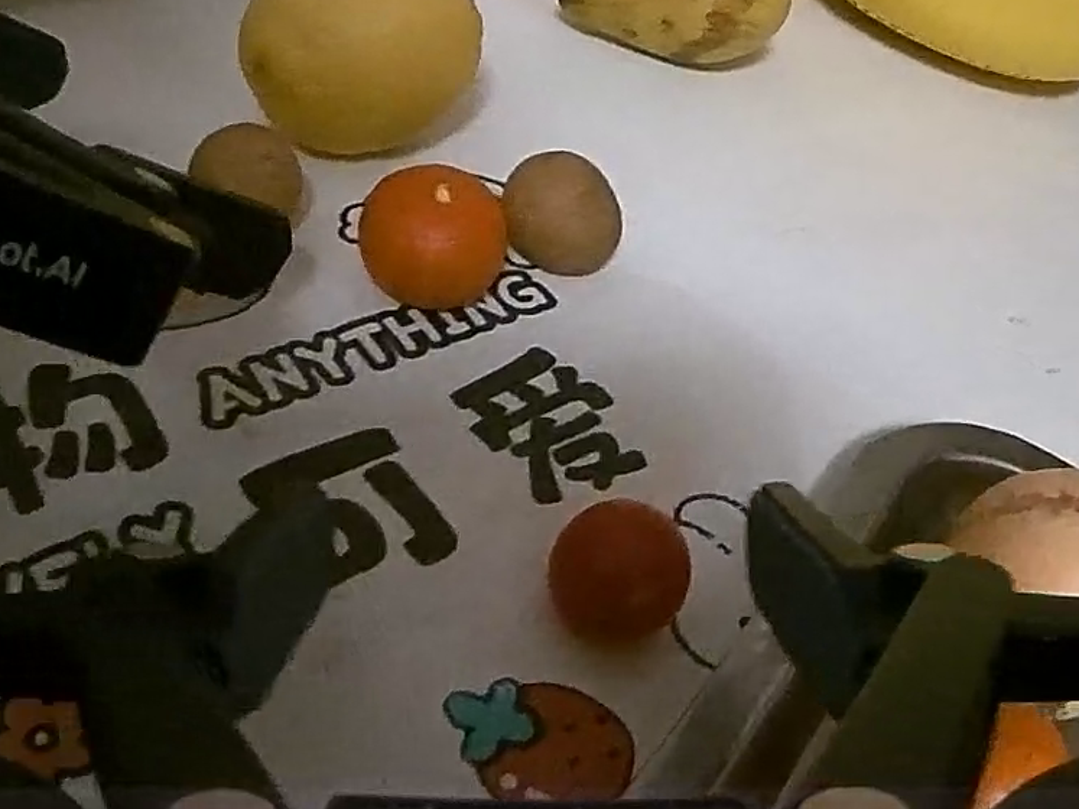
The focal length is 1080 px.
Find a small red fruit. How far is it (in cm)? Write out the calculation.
Position in the image: (618, 569)
Endpoints: (546, 574), (691, 574)
Size in pixels = 691 - 546 = 145 px
Real size ≈ 2.4 cm
Depth = focal length · real size / size in pixels = 1080 · 2.4 / 145 = 17.9 cm
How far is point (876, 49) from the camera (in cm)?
40.8
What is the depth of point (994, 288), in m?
0.294
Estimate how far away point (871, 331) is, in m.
0.266
